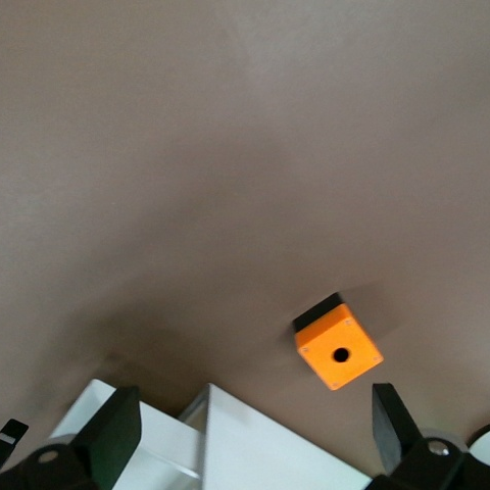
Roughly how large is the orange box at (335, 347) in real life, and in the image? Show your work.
True span ≈ 9.6 cm
Edges: (310, 310), (355, 377)
Span in the image = sqrt((355 - 310)^2 + (377 - 310)^2) = 81 px
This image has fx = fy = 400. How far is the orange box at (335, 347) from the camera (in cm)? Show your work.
Distance from the camera = focal length * true span / span in the image = 400 * 9.6 / 81 = 47.4 cm
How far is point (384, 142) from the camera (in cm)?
44.0
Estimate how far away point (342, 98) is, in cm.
41.9
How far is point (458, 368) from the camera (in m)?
0.57
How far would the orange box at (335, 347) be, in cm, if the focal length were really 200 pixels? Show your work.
Distance from the camera = focal length * true span / span in the image = 200 * 9.6 / 81 = 23.7 cm
